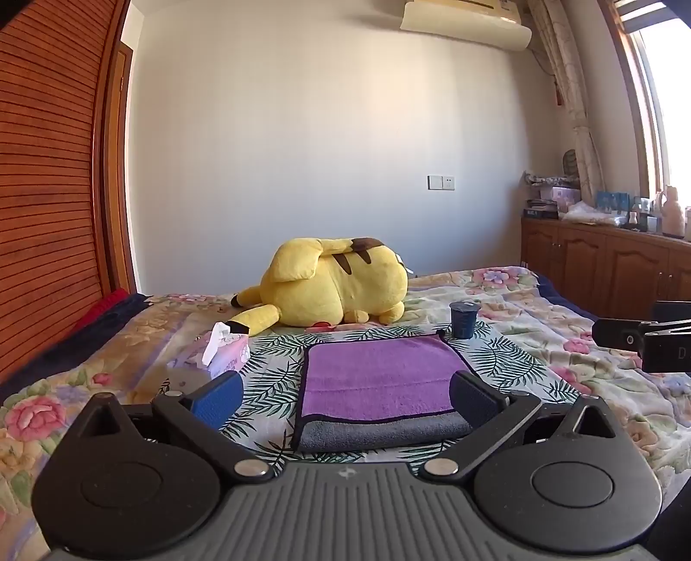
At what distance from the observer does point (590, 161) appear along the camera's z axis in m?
1.376

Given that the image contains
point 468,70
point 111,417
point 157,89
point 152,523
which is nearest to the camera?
point 152,523

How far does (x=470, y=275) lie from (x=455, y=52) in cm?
157.8

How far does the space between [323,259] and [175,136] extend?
147.3cm

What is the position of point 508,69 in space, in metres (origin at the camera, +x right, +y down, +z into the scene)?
(1.091, -1.573, 1.575)

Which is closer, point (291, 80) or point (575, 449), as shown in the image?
point (575, 449)

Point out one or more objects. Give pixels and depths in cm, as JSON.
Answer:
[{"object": "towel", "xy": [380, 380], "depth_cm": 50.5}, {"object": "dark blue cup", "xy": [464, 319], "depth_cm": 64.3}, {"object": "tissue box", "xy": [227, 356], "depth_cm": 50.1}, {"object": "floral bedspread", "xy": [540, 328], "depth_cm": 71.6}, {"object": "yellow plush toy", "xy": [341, 285], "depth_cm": 81.8}]

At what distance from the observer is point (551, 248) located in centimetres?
159.9

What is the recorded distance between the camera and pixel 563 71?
1292 millimetres

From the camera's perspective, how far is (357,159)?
170.2 centimetres

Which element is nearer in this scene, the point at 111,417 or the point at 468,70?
the point at 111,417

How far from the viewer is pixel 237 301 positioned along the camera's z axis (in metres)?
0.952

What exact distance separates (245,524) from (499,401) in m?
0.083

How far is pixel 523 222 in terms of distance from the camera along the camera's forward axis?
186.2cm

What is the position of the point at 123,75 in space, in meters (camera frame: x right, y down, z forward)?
(-1.418, -1.411, 1.263)

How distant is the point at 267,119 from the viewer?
5.185 ft

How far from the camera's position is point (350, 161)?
1699mm

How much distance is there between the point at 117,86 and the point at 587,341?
2519mm
